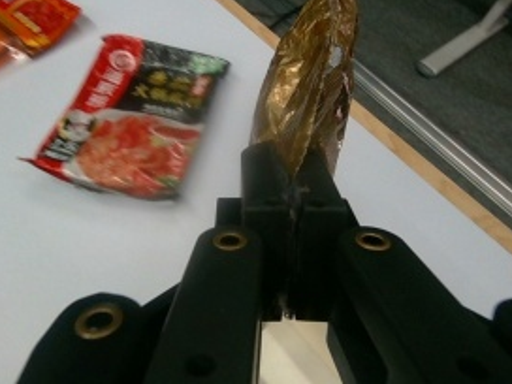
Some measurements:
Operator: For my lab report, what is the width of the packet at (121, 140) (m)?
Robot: 0.138 metres
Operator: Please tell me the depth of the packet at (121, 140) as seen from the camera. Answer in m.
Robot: 0.395 metres
